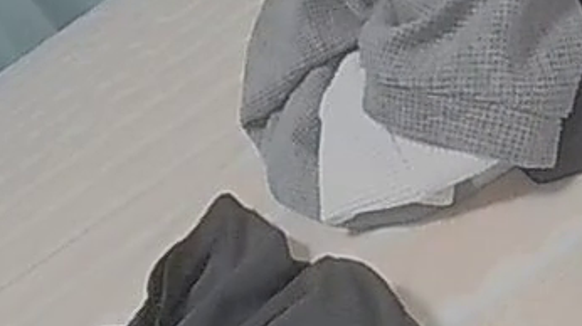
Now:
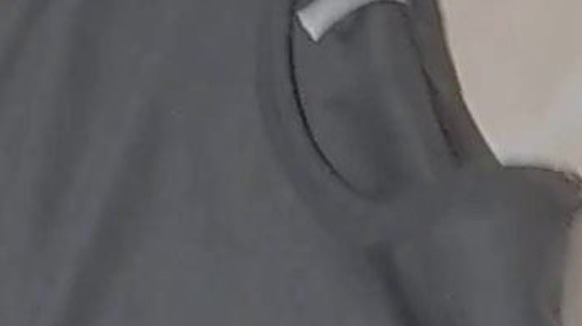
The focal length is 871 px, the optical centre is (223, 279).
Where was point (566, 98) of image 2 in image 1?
out of view
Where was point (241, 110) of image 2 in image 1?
out of view
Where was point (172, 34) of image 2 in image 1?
out of view
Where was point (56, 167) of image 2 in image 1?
out of view
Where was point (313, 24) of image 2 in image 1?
out of view
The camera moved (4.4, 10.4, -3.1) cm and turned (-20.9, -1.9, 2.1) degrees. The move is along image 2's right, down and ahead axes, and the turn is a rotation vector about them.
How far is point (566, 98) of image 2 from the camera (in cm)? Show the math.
In image 1: out of view, so can't triangulate
Depth by eye ≈ 19.9 cm
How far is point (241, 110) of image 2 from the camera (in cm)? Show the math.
In image 1: out of view, so can't triangulate
Depth by eye ≈ 26.7 cm
